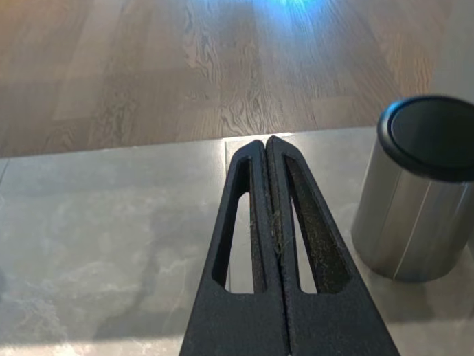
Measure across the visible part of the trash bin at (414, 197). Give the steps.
Real span ≈ 35.8 cm
Opposite edges: (377, 273), (462, 100)
Span in the image = sqrt((462 - 377)^2 + (273 - 100)^2) = 193 px
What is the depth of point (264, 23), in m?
1.507
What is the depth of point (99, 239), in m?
0.985
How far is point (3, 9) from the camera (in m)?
1.736
